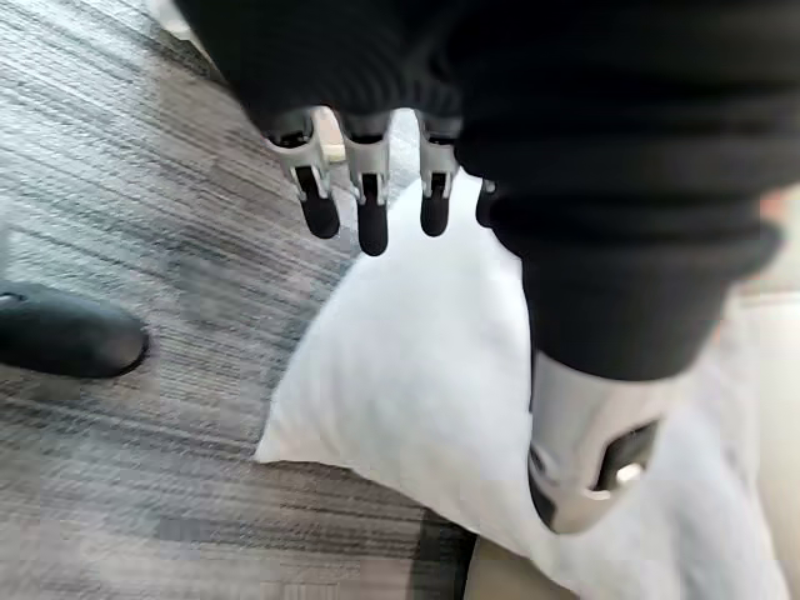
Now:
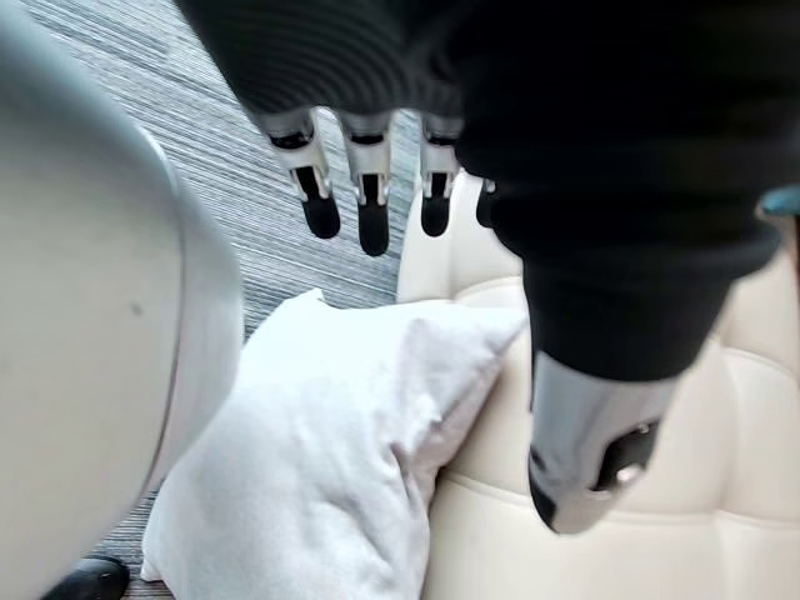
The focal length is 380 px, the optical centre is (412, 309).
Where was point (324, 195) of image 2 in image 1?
on the gripper
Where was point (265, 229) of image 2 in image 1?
hidden
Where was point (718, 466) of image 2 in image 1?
out of view
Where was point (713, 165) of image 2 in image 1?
on the gripper
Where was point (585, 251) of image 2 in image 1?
on the gripper
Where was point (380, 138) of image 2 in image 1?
on the gripper
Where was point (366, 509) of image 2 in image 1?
hidden
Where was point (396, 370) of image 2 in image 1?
hidden
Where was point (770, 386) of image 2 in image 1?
out of view
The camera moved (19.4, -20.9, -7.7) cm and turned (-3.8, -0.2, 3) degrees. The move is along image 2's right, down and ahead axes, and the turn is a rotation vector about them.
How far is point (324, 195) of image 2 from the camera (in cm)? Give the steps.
Same point in image 1: it moves with the camera, so can't triangulate
Depth by eye ≈ 15.8 cm
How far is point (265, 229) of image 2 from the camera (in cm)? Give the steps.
Same point in image 1: hidden, so can't triangulate
Depth by eye ≈ 60.1 cm
